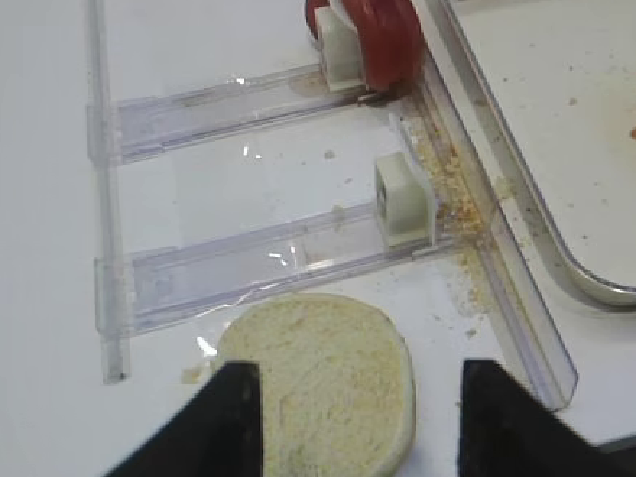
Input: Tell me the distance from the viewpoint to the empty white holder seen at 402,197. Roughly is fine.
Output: 0.29 m
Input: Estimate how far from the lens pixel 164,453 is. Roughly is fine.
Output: 0.09 m
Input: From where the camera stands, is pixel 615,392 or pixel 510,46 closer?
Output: pixel 615,392
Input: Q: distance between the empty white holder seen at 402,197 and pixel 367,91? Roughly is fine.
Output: 0.11 m
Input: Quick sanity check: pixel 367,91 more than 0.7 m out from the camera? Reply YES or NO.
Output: NO
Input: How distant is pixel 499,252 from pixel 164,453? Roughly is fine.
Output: 0.25 m
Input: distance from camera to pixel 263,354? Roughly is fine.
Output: 0.29 m
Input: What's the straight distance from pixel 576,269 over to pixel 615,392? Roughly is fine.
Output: 0.05 m
